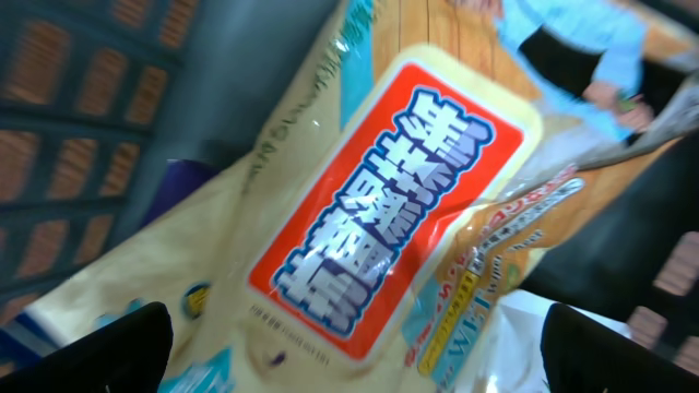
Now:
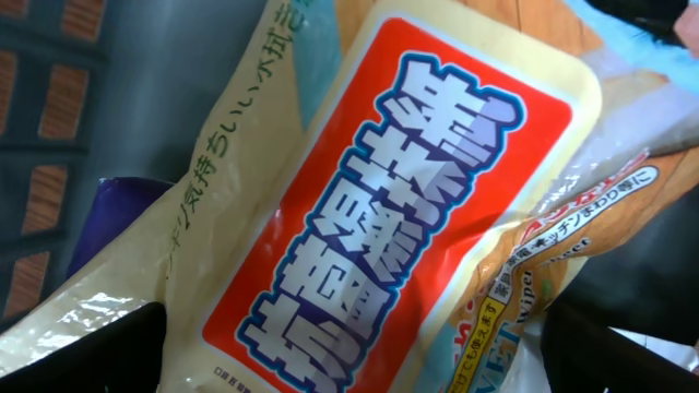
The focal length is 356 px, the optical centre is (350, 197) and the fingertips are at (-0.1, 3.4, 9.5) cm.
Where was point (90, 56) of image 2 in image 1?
[170, 60]
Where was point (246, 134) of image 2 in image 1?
[301, 127]
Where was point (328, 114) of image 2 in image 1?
[358, 122]
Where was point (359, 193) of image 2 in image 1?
[375, 181]
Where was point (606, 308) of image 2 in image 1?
[567, 296]
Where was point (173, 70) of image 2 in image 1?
[229, 78]
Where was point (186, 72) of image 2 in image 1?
[241, 79]
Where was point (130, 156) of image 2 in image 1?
[188, 144]
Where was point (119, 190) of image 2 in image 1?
[187, 168]
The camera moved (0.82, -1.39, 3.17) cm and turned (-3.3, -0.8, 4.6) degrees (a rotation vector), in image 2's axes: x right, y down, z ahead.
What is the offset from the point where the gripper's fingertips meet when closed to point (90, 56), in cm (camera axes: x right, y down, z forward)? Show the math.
Match in image 1: (170, 60)
Lens distortion: small
Corrected for the turn = (170, 60) rotated by (3.3, 0.8, -4.6) degrees = (161, 52)
Shift in x = 161 - 90 = 71 px
Pixels from centre = 161 - 350 = -189 px
Depth = (focal length * move right - pixels from centre * move ahead) / shift = (356 * 0.82 - (-189) * 3.17) / 71 = (291.92 - (-599.13)) / 71 = 891.05 / 71 = 12.5 cm
Right of the camera ≈ -9.3 cm
Down from the camera ≈ -5.0 cm
Offset = (right, down, depth) - fingertips = (-9.3, -5.0, 12.5) - (-0.1, 3.4, 9.5) = (-9.2, -8.4, 3.0) cm
Between the fingers? no
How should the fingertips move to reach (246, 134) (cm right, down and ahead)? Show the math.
Match in image 1: (301, 127)
Lens distortion: small
Corrected for the turn = (301, 127) rotated by (3.3, 0.8, -4.6) degrees = (299, 110)
Shift in x = 299 - 246 = 53 px
Pixels from centre = 299 - 350 = -51 px
Depth = (focal length * move right - pixels from centre * move ahead) / shift = (356 * 0.82 - (-51) * 3.17) / 53 = (291.92 - (-161.67)) / 53 = 453.59 / 53 = 8.6 cm
Right of the camera = (x - centre x) * depth / focal length = (246 - 350) * 8.6 / 356 = -2.5 cm
Down from the camera = (y - centre y) * depth / focal length = (134 - 197) * 8.6 / 356 = -1.5 cm
Offset = (right, down, depth) - fingertips = (-2.5, -1.5, 8.6) - (-0.1, 3.4, 9.5) = (-2.4, -4.9, -0.9) cm
Between the fingers? no
